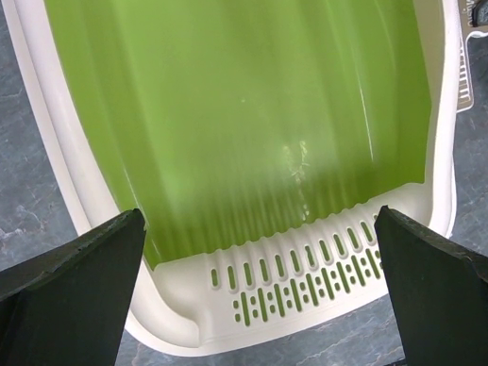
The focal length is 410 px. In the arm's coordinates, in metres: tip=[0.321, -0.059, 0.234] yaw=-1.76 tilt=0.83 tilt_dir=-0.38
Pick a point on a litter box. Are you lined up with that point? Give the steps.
Litter box: pixel (240, 62)
Going straight down, the gripper lands at: (210, 170)
Offset right in the image: about 0.026 m
Offset up in the image: about 0.097 m
Image right, in the arm's axes = (cos(yaw), sin(yaw)) = (cos(-1.76), sin(-1.76)) = (-0.188, -0.982)
Image up, in the arm's axes = (-sin(yaw), cos(yaw)) = (0.982, -0.188)
Move = offset right * image right + offset up * image up = 0.026 * (-0.188, -0.982) + 0.097 * (0.982, -0.188) = (0.090, -0.044) m
New position = tip + move = (0.321, -0.059) + (0.090, -0.044) = (0.411, -0.103) m
Distance to move = sqrt(0.090^2 + (-0.044)^2) = 0.100 m
Lined up (within 0.02 m)? 0.100 >= 0.02, so no
